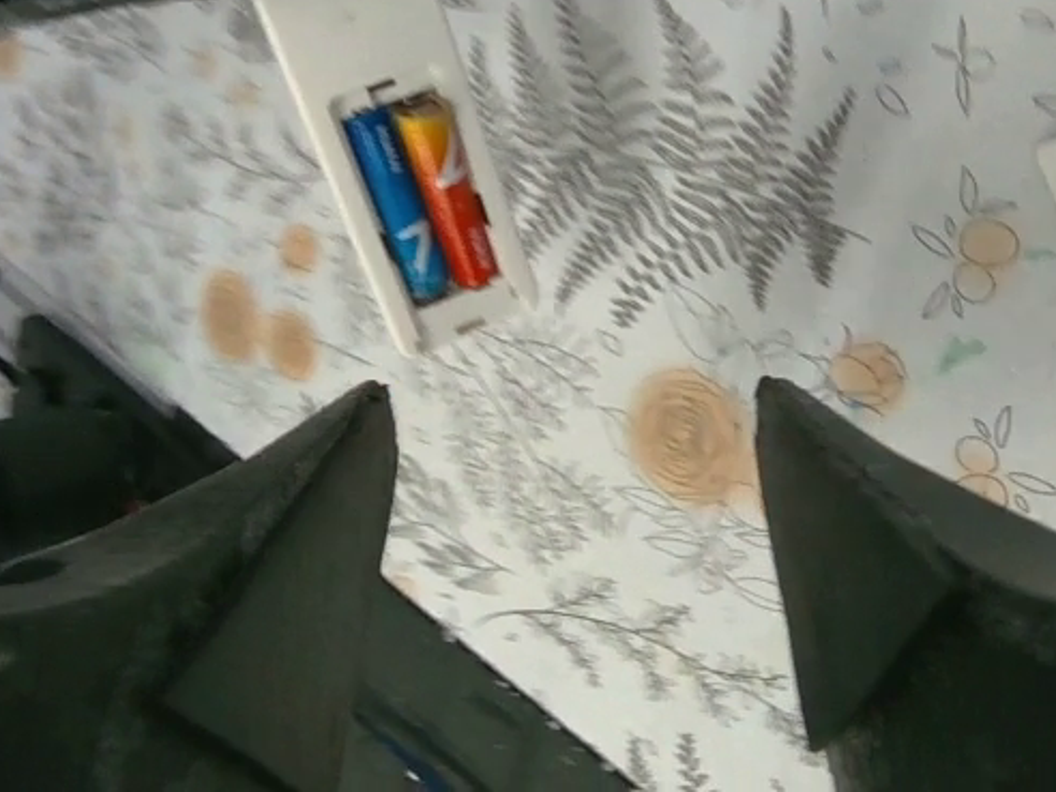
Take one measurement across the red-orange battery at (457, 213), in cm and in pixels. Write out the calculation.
True size ≈ 4.4 cm
Endpoints: (416, 97), (483, 286)
Size in the image = √((483 − 416)² + (286 − 97)²) = 201 px
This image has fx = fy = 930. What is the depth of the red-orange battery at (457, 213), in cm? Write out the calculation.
Depth = focal length × true size / size in the image = 930 × 4.4 / 201 = 20.4 cm
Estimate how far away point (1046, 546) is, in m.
0.081
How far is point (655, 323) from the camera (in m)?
0.270
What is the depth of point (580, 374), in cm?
28.7
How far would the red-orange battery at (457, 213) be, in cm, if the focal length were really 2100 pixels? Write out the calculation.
Depth = focal length × true size / size in the image = 2100 × 4.4 / 201 = 46.0 cm
